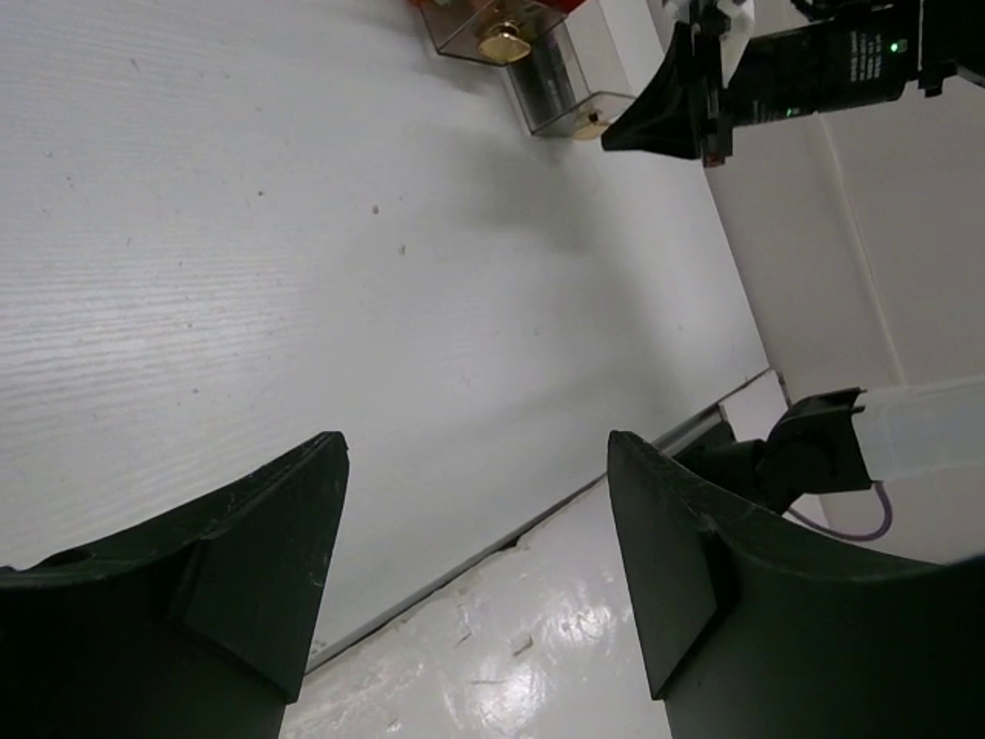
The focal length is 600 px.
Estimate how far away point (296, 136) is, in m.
0.320
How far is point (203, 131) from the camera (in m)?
0.282
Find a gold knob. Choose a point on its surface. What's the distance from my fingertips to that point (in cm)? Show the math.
Where the fingertips would meet: at (473, 443), depth ≈ 14.9 cm
Gold knob: at (500, 45), depth ≈ 42.3 cm
Forward = object depth − fingertip depth = 42.3 − 14.9 = 27.4 cm
Right of the fingertips ≈ 0.9 cm
Down from the fingertips ≈ -25.2 cm
Total distance = √(forward² + right² + down²) = √(27.4² + 0.9² + (-25.2)²) = 37.2 cm
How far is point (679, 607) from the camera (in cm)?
9.1
